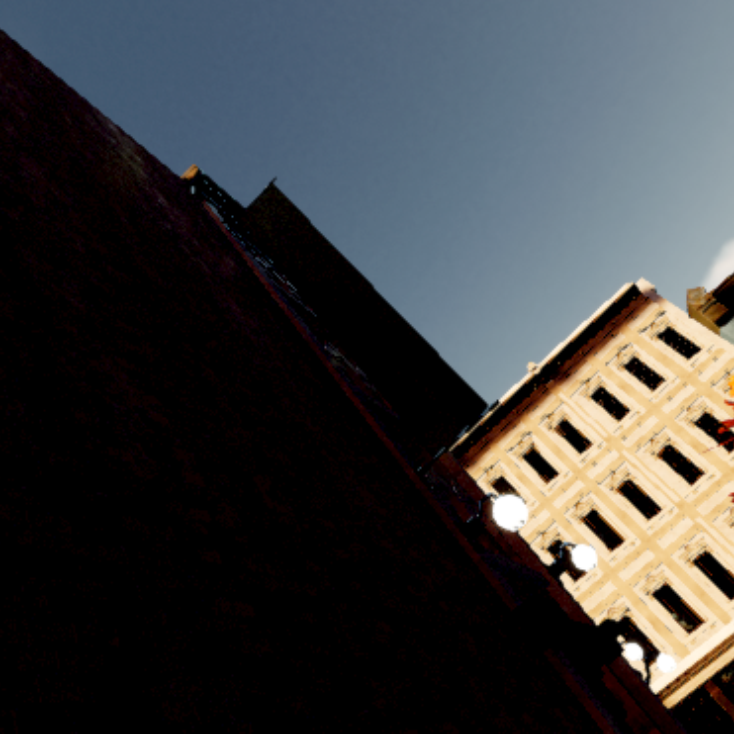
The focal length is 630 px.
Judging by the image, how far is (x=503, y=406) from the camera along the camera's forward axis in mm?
25897

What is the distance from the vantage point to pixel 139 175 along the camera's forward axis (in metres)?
7.40

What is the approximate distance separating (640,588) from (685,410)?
244 inches

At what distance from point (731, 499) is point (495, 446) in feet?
25.1

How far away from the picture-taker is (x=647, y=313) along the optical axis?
25149 millimetres

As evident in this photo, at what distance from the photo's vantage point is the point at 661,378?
24273 mm

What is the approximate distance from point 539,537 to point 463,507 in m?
17.4

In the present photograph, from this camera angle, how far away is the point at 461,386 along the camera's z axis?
6.76 m

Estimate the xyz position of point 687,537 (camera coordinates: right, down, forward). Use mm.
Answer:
(10030, 5277, 22105)

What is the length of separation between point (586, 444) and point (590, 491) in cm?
173

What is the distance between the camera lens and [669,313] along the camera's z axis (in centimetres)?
2498

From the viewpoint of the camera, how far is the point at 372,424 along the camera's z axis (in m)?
6.98

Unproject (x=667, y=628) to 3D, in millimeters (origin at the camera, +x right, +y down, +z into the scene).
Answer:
(9113, 7934, 21605)

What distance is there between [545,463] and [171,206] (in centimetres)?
2053

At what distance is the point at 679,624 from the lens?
2161 centimetres

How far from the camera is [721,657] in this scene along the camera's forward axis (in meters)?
20.7

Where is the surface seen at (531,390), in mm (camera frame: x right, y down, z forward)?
(6284, 794, 25998)
